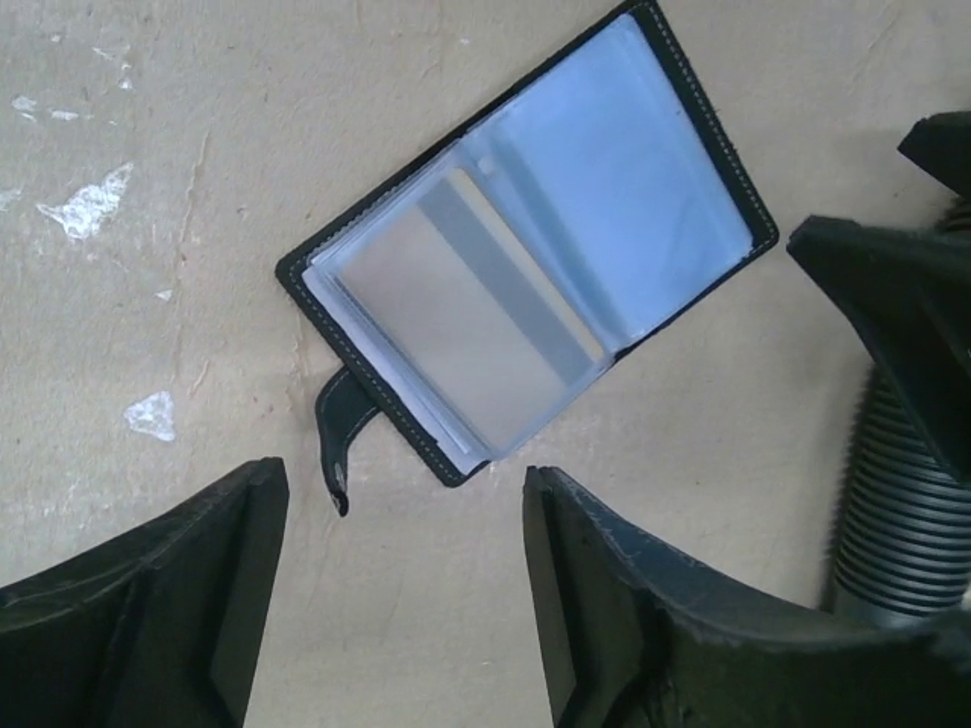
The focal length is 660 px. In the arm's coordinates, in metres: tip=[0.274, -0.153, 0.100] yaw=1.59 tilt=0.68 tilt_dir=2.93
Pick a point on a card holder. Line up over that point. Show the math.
Card holder: pixel (568, 220)
Going straight down, the gripper lands at: (367, 392)
Gap right in the image ≈ 0.070 m
Gap up in the image ≈ 0.062 m
Image right, in the arm's axes = (cos(yaw), sin(yaw)) = (cos(1.59), sin(1.59)) = (-0.019, 1.000)
Image up, in the arm's axes = (-sin(yaw), cos(yaw)) = (-1.000, -0.019)
Move = gap right × image right + gap up × image up = 0.070 × (-0.019, 1.000) + 0.062 × (-1.000, -0.019) = (-0.063, 0.069) m
Goal = tip + move = (0.274, -0.153) + (-0.063, 0.069) = (0.211, -0.084) m
Distance to move = √((-0.063)² + 0.069²) = 0.093 m
Already lined up (within 0.02 m)? 0.093 ≥ 0.02, so no
